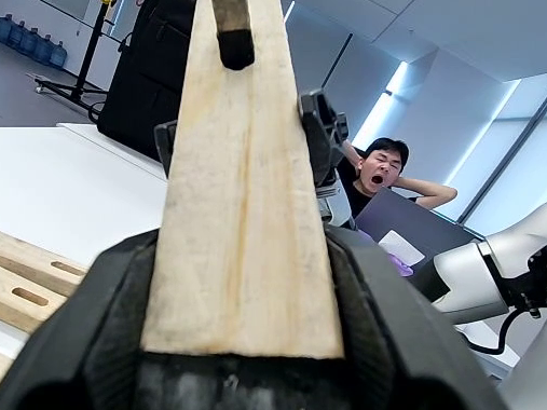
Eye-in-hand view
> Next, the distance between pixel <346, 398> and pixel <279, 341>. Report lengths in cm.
1.6 cm
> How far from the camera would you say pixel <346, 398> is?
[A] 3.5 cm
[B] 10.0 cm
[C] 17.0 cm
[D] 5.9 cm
D
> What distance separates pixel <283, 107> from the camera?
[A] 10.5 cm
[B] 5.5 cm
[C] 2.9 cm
A
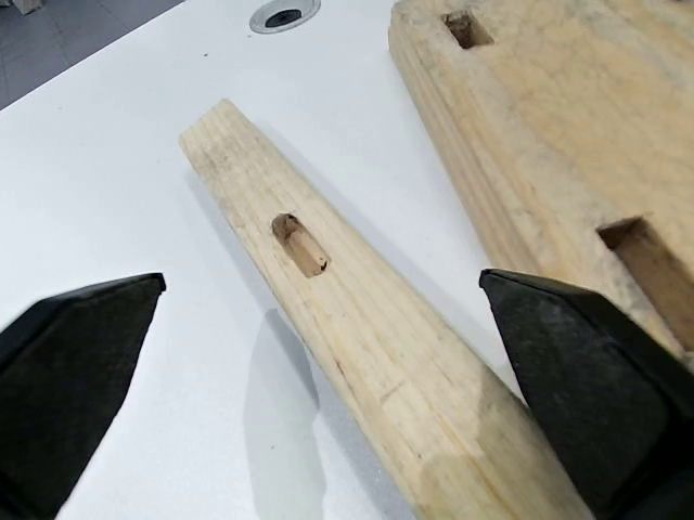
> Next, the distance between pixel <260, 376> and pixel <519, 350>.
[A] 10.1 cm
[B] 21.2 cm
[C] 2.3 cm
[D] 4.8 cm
A
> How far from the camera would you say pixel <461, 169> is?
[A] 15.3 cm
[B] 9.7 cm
A
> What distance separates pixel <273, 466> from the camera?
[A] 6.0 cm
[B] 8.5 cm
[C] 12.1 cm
C
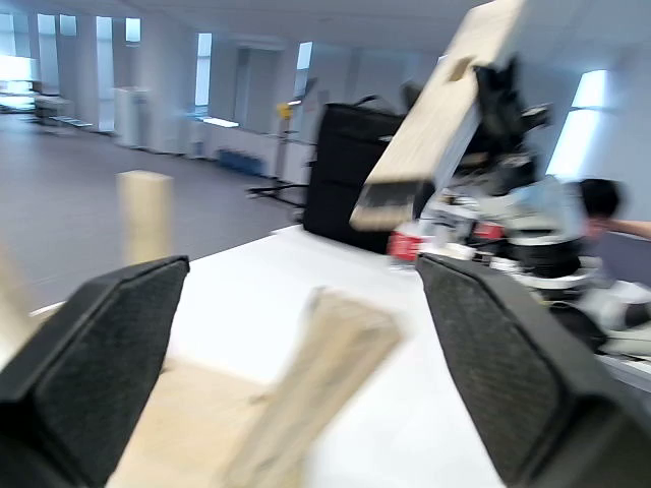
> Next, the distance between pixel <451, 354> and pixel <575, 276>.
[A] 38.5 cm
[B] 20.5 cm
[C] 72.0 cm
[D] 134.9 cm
A
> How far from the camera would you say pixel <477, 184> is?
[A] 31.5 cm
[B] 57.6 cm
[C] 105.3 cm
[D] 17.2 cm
A
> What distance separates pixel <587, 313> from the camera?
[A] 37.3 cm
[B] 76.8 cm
A
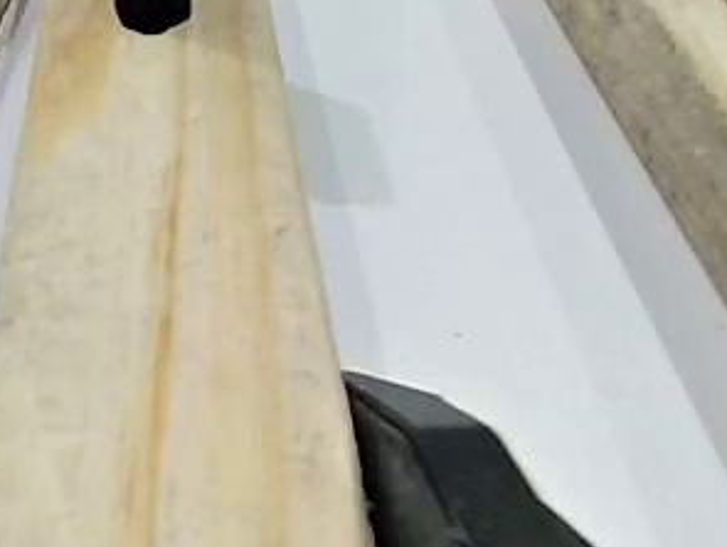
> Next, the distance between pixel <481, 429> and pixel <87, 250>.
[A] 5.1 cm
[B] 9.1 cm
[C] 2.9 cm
A
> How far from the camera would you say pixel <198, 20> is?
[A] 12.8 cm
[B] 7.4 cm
A
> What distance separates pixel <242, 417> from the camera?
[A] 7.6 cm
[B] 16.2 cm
A
